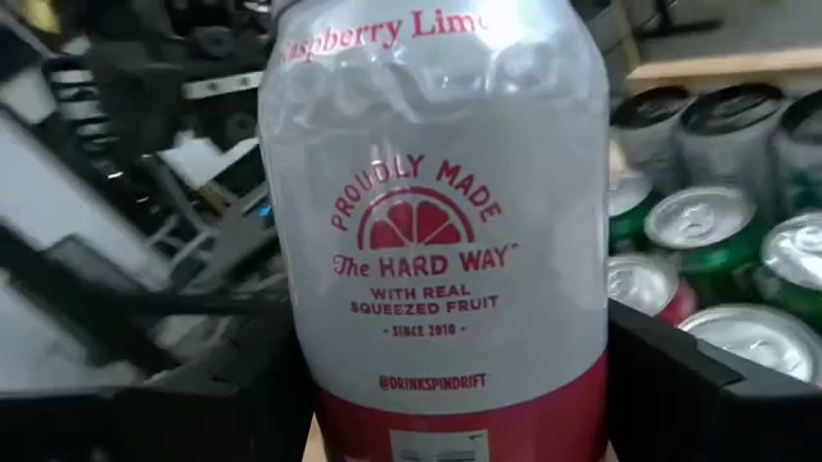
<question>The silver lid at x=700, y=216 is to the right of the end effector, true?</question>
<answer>Yes</answer>
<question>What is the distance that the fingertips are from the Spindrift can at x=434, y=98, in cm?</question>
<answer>6.5 centimetres</answer>
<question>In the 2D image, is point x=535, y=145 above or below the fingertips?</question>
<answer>Above</answer>
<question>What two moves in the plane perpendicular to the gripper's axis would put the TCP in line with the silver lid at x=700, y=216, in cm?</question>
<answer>15.4 centimetres to the right, 2.1 centimetres down</answer>
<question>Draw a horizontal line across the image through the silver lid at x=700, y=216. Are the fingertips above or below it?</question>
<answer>Below</answer>
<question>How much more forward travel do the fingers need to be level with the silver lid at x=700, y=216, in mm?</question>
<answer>133 millimetres</answer>
